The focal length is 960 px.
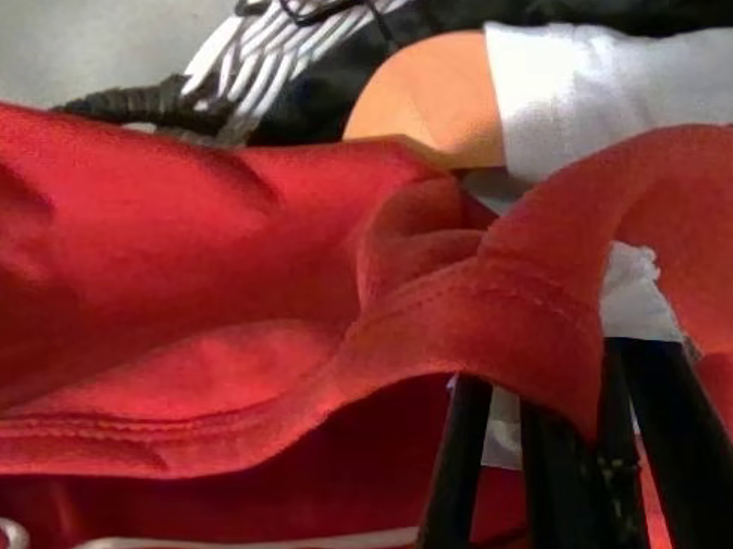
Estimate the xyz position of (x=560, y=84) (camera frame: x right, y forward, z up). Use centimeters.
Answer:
(5.6, 27.3, 5.5)

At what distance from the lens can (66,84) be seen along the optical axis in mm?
830

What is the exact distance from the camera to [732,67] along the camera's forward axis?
0.806ft

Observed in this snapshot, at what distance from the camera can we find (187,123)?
0.363m

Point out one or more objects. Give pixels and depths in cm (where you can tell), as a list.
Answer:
- wooden hanger [433,105]
- garment [718,242]: 12.9 cm

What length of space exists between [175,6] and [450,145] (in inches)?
20.67

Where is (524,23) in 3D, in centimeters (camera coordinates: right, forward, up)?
(5.6, 33.5, 8.8)

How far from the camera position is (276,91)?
37.4 centimetres

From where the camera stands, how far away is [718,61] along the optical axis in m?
0.248

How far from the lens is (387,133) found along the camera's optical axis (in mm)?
310

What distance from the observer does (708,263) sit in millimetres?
127

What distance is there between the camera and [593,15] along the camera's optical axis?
311 mm
